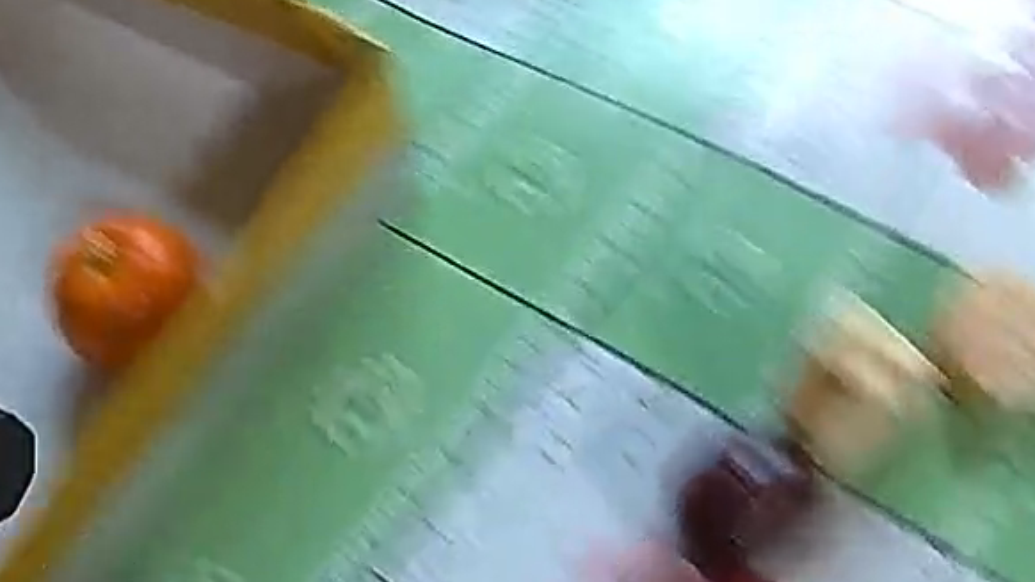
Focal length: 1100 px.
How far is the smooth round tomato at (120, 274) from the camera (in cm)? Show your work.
Actual size ≈ 3.4 cm
Endpoints: (66, 342), (163, 223)
Apparent size = √((163 − 66)² + (342 − 223)²) = 154 px
Distance = focal length × actual size / apparent size = 1100 × 3.4 / 154 = 24.3 cm
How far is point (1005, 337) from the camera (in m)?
0.194
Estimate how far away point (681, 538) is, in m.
0.195
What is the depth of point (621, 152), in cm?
25.4
